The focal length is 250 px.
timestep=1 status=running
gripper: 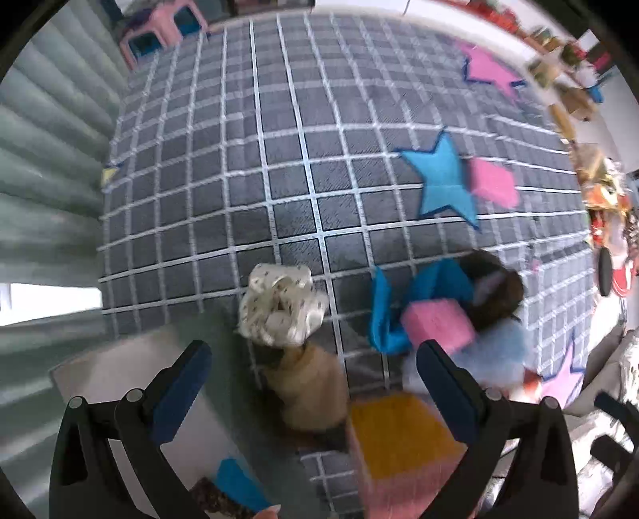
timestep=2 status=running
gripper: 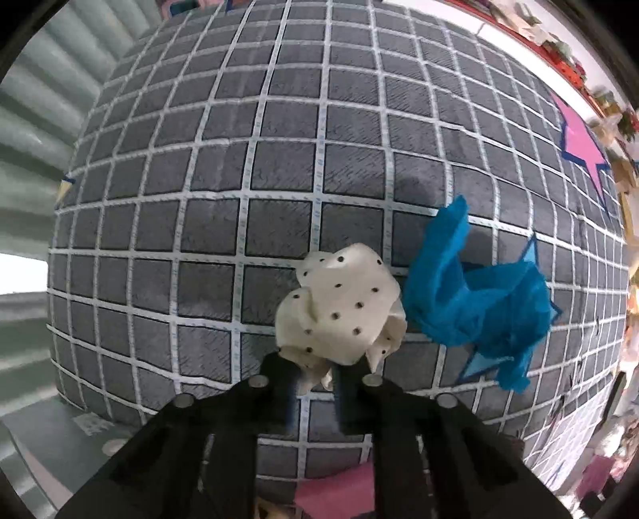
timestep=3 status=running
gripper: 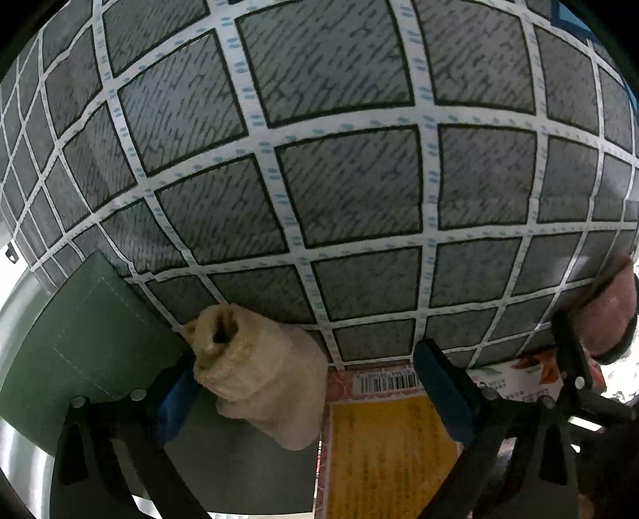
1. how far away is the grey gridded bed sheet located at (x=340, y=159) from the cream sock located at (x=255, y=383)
about 3.2 inches
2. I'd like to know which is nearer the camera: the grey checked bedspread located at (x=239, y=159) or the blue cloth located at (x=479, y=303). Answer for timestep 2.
the blue cloth
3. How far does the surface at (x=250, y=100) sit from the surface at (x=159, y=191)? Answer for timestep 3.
about 1.7 inches
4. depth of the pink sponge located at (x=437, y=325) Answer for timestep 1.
about 6.4 inches
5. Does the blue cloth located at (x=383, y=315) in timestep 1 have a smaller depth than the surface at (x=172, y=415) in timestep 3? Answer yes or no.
no
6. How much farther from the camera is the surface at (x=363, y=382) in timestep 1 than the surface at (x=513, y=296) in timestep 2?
4.1 inches
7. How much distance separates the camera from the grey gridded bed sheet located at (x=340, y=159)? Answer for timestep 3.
about 2.4 inches
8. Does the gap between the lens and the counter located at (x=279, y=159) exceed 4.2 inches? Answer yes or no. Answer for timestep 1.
yes
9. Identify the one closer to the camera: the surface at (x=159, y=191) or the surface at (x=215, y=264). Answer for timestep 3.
the surface at (x=159, y=191)
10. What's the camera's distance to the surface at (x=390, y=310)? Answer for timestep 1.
about 8.6 inches
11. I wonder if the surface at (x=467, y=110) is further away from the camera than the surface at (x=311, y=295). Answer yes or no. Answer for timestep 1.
yes
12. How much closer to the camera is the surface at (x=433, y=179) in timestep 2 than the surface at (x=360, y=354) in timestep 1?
3.1 inches
